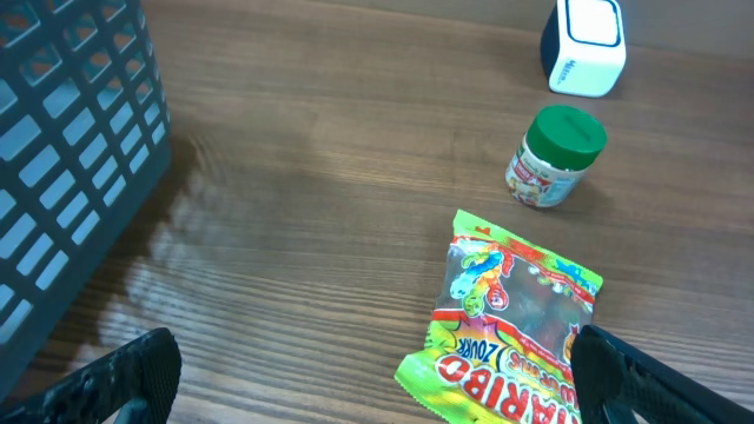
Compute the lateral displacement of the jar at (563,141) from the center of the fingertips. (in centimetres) 16.5 cm right.
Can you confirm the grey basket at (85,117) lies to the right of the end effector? Nope.
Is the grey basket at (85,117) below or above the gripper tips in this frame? Above.
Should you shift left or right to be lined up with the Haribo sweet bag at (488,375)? Right.
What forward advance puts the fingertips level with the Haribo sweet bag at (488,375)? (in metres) 0.112 m.
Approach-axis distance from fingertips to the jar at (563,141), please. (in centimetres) 26.0 cm.
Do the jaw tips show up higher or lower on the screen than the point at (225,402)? Higher.
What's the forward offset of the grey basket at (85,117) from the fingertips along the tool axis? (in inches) 7.2 in.
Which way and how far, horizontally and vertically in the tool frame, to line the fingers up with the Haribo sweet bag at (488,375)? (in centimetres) 7.5 cm right, 14.0 cm down.
